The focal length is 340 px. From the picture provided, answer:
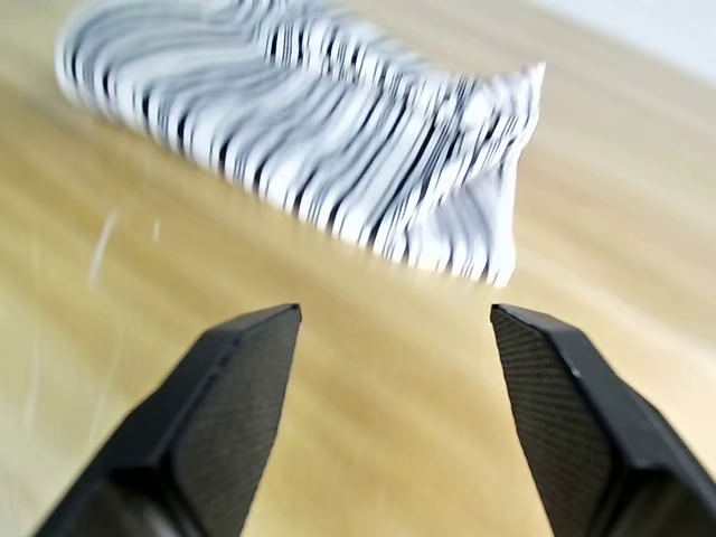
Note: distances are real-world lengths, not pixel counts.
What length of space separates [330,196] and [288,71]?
15.0cm

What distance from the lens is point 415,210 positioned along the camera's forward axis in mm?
228

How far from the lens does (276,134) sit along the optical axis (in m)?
0.243

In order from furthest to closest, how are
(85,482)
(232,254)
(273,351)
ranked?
(232,254)
(273,351)
(85,482)

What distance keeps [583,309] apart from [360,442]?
0.541 feet

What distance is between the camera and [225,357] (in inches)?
2.56

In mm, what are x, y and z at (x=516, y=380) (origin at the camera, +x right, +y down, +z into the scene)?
(39, 24, 87)

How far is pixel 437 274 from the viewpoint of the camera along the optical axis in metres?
0.219

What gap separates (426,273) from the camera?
21.9cm

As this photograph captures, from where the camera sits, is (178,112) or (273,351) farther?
(178,112)

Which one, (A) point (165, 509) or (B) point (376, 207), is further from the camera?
(B) point (376, 207)

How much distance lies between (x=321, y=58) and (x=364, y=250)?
202mm

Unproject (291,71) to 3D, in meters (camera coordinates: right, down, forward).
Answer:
(-0.063, -0.187, 0.293)

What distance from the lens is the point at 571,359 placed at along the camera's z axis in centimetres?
6.4

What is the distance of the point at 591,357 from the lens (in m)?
0.065

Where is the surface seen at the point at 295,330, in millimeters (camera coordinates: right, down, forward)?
(-20, 13, 101)

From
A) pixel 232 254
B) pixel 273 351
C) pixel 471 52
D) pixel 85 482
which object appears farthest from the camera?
pixel 471 52

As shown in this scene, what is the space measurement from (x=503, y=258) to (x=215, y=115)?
0.724 feet

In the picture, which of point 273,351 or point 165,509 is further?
point 273,351

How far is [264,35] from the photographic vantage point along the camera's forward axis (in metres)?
0.308

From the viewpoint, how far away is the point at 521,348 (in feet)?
0.270

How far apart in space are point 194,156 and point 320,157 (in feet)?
0.282
